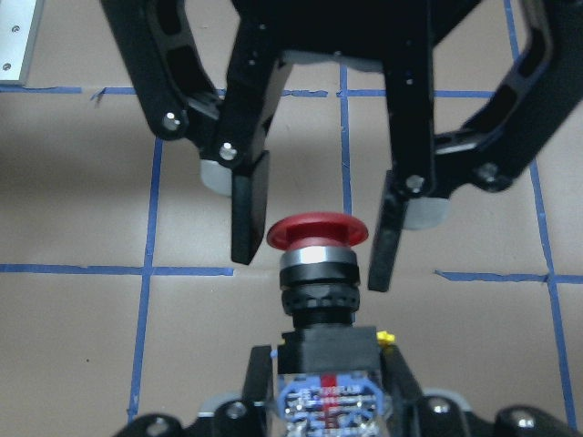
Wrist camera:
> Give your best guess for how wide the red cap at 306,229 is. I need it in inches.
0.5 inches
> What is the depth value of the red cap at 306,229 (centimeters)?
16.9 centimeters
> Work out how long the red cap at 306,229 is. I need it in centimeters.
4.0 centimeters
